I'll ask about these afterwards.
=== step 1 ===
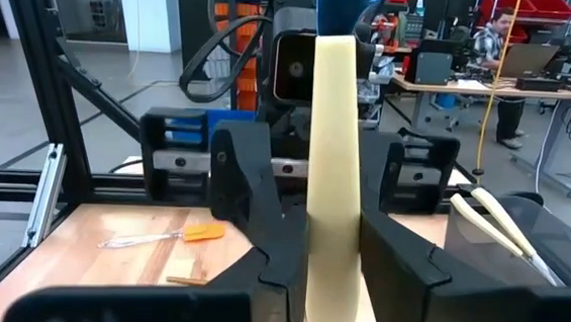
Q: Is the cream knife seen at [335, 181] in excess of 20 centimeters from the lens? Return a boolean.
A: false
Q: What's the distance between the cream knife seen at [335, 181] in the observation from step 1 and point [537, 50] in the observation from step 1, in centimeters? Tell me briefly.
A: About 301.4 centimeters, straight-line.
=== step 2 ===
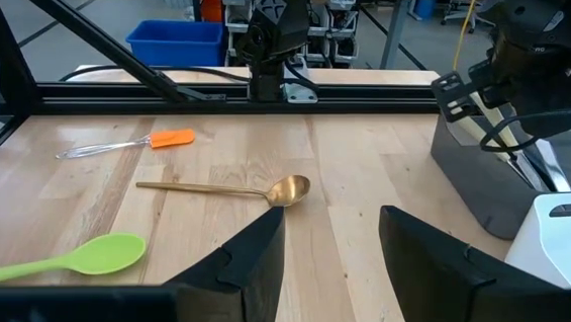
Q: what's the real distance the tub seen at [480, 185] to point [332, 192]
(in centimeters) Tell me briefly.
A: Around 17.0 centimeters, point to point.
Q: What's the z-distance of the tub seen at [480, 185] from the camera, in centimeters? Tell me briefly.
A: Around 36.1 centimeters.
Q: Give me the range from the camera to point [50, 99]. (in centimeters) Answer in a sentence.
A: It's roughly 51.3 centimeters from the lens.
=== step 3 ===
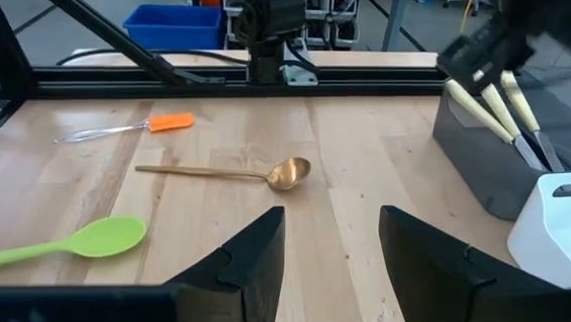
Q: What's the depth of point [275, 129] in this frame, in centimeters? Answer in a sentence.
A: Its depth is about 46.6 centimeters.
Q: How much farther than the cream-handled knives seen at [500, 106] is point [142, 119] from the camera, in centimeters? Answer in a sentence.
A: It's 6.9 centimeters deeper.
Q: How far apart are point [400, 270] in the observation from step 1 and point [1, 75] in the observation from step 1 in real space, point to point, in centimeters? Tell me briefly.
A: Around 567.9 centimeters, point to point.
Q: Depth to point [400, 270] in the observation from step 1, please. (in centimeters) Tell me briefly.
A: Close to 6.8 centimeters.
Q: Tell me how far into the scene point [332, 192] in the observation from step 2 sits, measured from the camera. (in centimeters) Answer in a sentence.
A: Its depth is about 40.2 centimeters.
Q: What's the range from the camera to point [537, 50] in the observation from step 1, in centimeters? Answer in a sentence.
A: The camera is 232.2 centimeters from point [537, 50] in the observation from step 1.
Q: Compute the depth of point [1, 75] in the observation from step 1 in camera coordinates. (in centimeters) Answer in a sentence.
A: That's 430.4 centimeters.
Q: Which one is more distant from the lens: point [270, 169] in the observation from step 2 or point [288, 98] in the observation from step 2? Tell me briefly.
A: Farther: point [288, 98] in the observation from step 2
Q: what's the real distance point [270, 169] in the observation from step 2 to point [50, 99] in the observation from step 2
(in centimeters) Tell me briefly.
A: About 36.3 centimeters.
